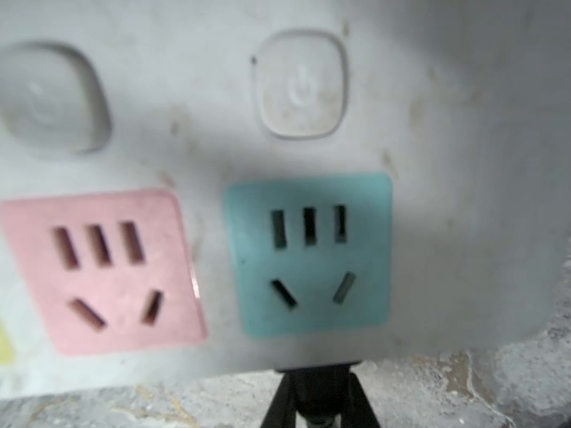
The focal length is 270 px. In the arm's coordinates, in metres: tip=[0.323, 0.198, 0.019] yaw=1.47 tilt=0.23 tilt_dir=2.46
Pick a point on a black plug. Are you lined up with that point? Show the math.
Black plug: pixel (318, 396)
Spot straight below the gripper: (323, 389)
Error right in the image ≈ -0.004 m
Error up in the image ≈ 0.012 m (measured in the arm's xy plane; from this camera angle, the point appears below the landing spot)
Image right, in the arm's axes = (cos(yaw), sin(yaw)) = (cos(1.47), sin(1.47)) = (0.101, 0.995)
Image up, in the arm's axes = (-sin(yaw), cos(yaw)) = (-0.995, 0.101)
Move = error right × image right + error up × image up = -0.004 × (0.101, 0.995) + 0.012 × (-0.995, 0.101) = (-0.012, -0.003) m
Target = tip + move = (0.323, 0.198) + (-0.012, -0.003) = (0.311, 0.195) m
Distance to move = √((-0.012)² + (-0.003)²) = 0.012 m
Lined up (within 0.02 m)? 0.012 < 0.02, so yes
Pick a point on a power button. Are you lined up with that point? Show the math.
Power button: pixel (298, 82)
Spot straight below the gripper: (323, 389)
Error right in the image ≈ -0.009 m
Error up in the image ≈ 0.087 m
Image right, in the arm's axes = (cos(yaw), sin(yaw)) = (cos(1.47), sin(1.47)) = (0.101, 0.995)
Image up, in the arm's axes = (-sin(yaw), cos(yaw)) = (-0.995, 0.101)
Move = error right × image right + error up × image up = -0.009 × (0.101, 0.995) + 0.087 × (-0.995, 0.101) = (-0.087, 0.000) m
Target = tip + move = (0.323, 0.198) + (-0.087, 0.000) = (0.236, 0.198) m
Distance to move = √((-0.087)² + 0.000²) = 0.087 m
Lined up (within 0.02 m)? 0.087 ≥ 0.02, so no
